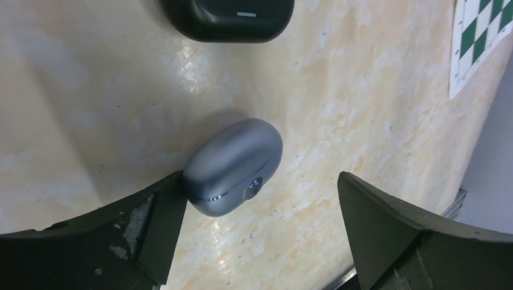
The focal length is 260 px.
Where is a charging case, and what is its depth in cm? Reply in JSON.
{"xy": [234, 163], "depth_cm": 12.9}
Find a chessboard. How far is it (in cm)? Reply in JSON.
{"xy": [483, 16], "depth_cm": 32.6}
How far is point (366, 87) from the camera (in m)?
0.232
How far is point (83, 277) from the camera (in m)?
0.065
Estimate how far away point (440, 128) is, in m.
0.383
